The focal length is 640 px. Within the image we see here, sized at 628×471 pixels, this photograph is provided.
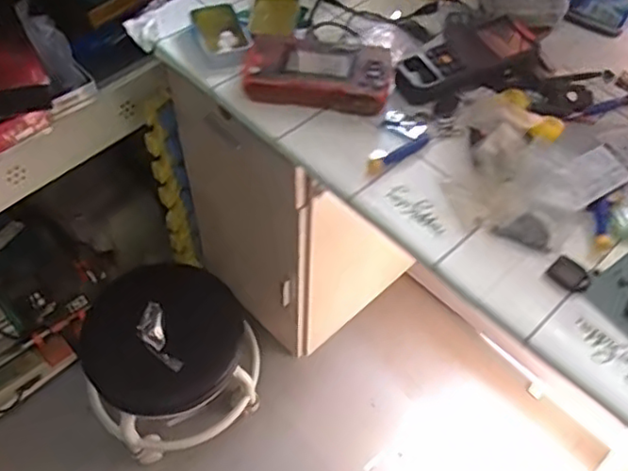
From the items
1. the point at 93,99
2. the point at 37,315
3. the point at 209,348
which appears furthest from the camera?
the point at 37,315

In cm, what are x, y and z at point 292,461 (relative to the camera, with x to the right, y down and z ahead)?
(-4.2, 44.2, 124.8)

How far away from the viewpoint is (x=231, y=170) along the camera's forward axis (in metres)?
1.13

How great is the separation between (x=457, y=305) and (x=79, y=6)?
0.92 m

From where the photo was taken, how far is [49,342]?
1.25 metres

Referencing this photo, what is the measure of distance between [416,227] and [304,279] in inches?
14.71

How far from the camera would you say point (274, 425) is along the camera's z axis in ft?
4.20

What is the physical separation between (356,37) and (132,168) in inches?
24.77

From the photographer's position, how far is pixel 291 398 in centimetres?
130.4

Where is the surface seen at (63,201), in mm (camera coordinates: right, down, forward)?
(-488, -67, 1241)

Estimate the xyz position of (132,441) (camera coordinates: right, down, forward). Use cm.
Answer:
(-32.5, 36.9, 114.3)

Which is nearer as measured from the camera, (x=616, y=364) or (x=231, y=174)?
(x=616, y=364)

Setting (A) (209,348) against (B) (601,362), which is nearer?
(B) (601,362)

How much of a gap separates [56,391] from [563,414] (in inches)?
39.42

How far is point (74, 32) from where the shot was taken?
1.02 metres

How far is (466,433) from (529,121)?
2.509ft

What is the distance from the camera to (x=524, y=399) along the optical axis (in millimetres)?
1294

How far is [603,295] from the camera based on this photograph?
622 mm

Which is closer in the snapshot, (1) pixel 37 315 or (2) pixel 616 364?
(2) pixel 616 364

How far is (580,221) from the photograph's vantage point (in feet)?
2.16

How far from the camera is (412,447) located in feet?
4.11

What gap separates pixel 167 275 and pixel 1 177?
0.38 meters

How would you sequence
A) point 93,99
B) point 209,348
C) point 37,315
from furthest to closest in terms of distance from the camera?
point 37,315, point 209,348, point 93,99
